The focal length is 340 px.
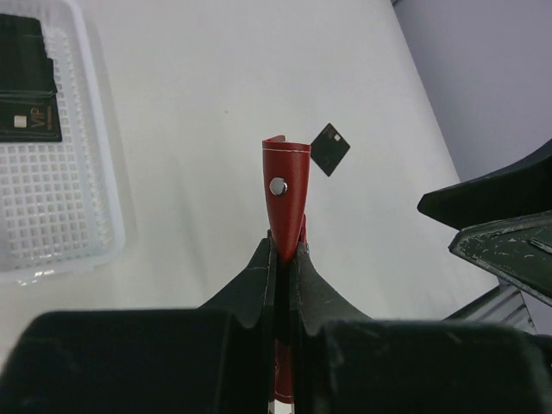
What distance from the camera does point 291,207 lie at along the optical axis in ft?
0.39

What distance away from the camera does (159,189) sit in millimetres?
361

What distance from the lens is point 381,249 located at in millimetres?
519

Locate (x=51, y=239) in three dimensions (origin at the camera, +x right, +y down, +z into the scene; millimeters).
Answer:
(-201, 28, 293)

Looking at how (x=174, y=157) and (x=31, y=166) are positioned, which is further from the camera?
(x=174, y=157)

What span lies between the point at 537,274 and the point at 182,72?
410mm

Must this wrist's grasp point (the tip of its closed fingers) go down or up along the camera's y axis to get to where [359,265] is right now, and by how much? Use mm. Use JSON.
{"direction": "down", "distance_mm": 63}

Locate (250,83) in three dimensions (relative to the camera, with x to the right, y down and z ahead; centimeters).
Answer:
(-4.2, -17.6, 47.6)

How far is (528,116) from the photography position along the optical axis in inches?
25.27

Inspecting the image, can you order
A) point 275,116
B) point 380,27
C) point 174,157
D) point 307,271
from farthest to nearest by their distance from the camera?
1. point 380,27
2. point 275,116
3. point 174,157
4. point 307,271

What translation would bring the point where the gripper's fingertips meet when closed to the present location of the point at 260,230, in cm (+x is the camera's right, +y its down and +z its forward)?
(-2.6, 0.9, 26.2)

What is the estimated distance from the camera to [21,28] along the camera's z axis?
0.32 m

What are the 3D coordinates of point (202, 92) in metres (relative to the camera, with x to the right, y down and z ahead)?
(-0.099, -0.146, 0.427)

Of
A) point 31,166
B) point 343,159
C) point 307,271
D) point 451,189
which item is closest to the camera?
point 307,271

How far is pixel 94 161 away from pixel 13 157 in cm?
6.4

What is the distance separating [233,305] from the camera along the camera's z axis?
0.258 feet

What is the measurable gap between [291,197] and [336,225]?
373 millimetres

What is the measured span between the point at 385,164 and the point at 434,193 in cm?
37.7

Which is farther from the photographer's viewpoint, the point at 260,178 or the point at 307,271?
the point at 260,178

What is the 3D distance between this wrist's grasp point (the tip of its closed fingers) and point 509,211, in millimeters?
171

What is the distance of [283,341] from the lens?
0.12 meters

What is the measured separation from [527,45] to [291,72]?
469 mm

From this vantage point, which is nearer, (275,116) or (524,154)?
(275,116)

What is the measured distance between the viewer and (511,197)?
0.724 ft

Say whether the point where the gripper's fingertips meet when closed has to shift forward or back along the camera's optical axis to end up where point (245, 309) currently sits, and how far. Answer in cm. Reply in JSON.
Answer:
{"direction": "back", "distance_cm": 7.3}

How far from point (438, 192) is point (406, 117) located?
504 mm

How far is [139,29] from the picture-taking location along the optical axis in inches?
15.95
